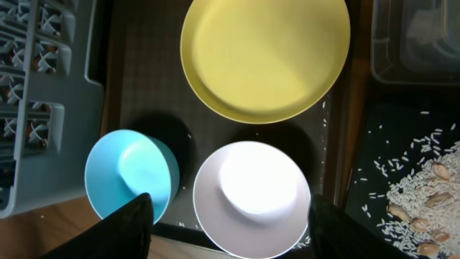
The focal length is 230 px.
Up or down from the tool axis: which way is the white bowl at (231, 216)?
Down

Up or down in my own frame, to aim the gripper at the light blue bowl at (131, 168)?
Down

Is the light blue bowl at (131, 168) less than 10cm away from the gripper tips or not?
Nope

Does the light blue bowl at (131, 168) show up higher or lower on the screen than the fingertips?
Higher

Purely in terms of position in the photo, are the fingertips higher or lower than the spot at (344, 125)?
Lower

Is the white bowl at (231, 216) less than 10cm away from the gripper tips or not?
Nope

